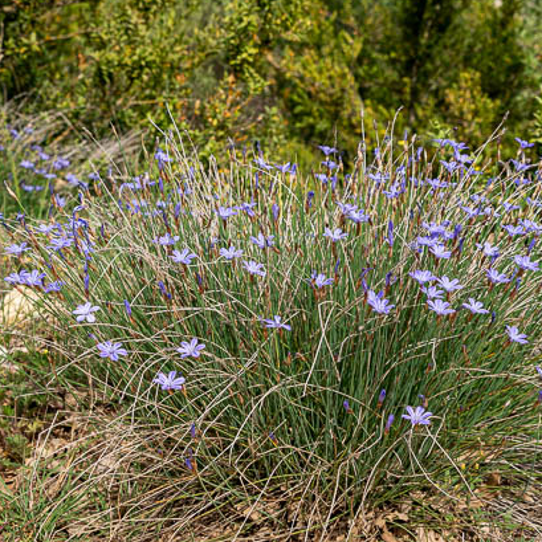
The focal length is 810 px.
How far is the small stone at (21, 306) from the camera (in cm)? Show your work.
Edge pixels: (18, 286), (18, 325)
Real span ≈ 16.9 cm
Apparent span = 325 − 286 = 39 px
Distance from the camera = focal length × real span ÷ apparent span = 810 × 16.9 ÷ 39 = 351.0 cm
